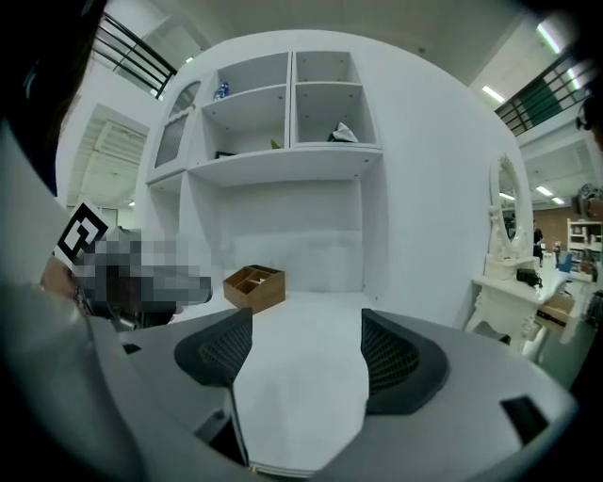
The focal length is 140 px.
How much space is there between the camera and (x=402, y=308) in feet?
1.011

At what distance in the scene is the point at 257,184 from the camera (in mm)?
660

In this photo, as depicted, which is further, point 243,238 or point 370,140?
point 243,238

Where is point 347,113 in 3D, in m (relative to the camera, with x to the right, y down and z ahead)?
(0.204, -0.591, 0.515)

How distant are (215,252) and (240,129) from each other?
65.7 centimetres

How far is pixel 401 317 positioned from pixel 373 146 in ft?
1.568

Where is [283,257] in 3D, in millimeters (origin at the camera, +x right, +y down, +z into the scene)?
(-90, 77, 627)

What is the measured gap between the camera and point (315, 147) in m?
0.382

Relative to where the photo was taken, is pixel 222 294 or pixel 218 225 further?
pixel 218 225

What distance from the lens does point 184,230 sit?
43.4cm

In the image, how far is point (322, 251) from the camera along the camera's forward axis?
604 mm

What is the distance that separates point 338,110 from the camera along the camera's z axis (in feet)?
1.651

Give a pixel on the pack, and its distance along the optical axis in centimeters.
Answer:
(342, 134), 36.1 centimeters

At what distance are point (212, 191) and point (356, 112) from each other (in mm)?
743

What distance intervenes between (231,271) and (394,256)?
71.5 cm

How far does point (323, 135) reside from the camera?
23.81 inches

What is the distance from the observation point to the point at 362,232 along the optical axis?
0.611 meters
